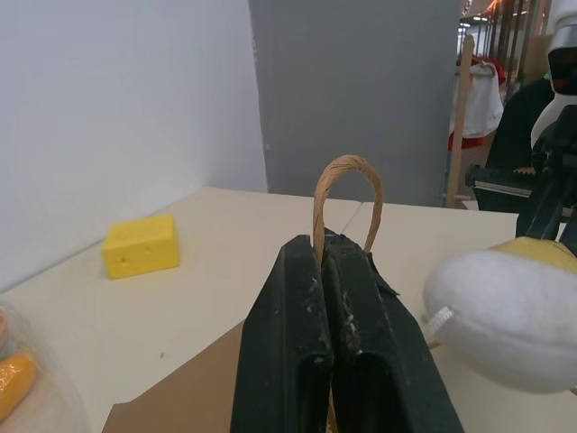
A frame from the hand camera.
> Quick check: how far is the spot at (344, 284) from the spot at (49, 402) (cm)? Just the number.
37.4
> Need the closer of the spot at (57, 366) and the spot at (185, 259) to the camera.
spot at (57, 366)
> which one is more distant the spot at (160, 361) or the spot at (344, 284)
spot at (160, 361)
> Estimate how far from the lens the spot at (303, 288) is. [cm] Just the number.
6.7
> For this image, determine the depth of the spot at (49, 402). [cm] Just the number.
31.8
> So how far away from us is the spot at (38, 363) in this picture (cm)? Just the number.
36.1
